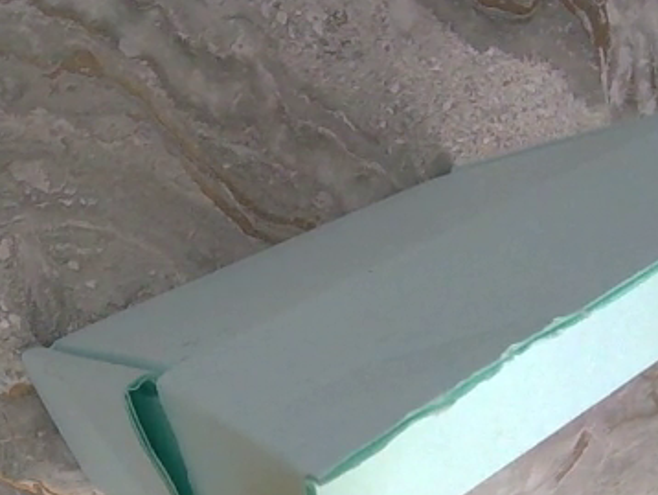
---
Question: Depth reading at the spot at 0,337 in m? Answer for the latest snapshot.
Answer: 0.179

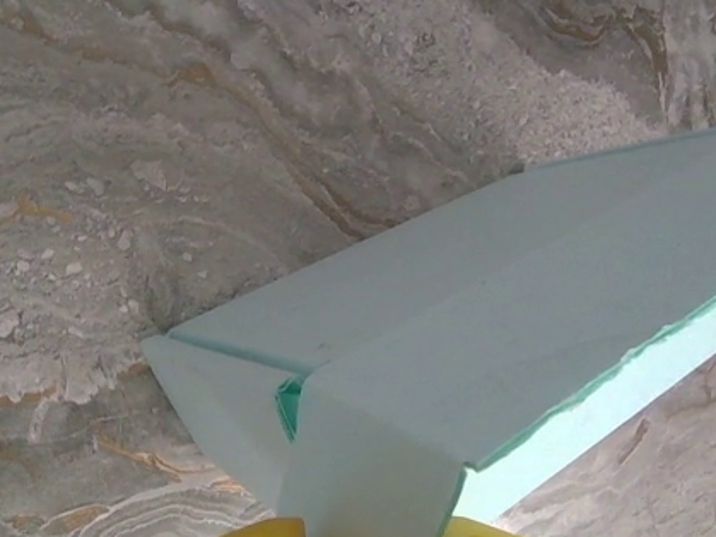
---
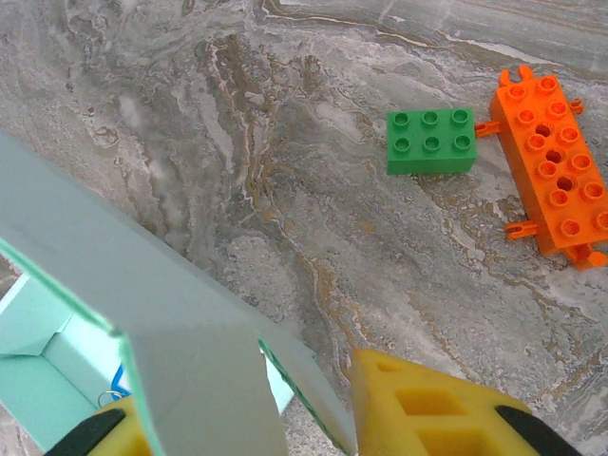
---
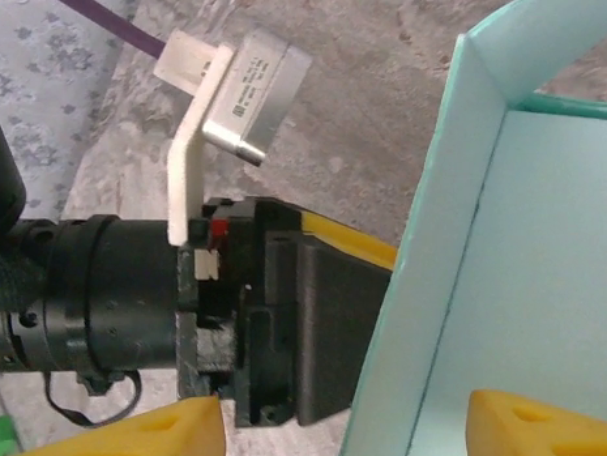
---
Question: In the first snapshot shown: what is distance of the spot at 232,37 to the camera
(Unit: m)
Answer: 0.220

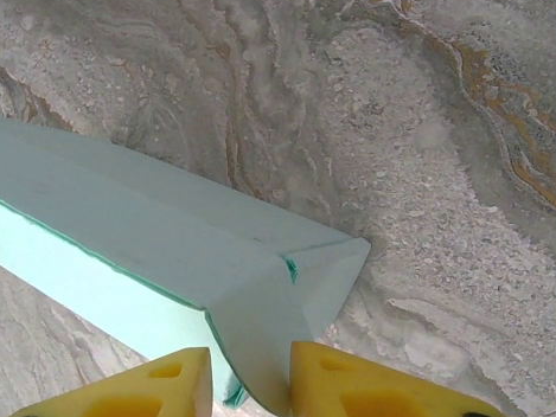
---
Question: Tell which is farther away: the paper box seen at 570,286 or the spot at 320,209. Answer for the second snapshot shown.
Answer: spot at 320,209

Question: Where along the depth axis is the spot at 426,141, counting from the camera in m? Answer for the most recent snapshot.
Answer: 0.204

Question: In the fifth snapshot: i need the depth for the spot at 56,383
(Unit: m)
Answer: 0.266

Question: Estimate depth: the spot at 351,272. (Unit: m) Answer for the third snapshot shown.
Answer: 0.214

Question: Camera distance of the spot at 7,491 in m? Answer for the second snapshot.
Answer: 0.173

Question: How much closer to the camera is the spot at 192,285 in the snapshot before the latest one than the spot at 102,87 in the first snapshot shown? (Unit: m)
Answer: 0.042

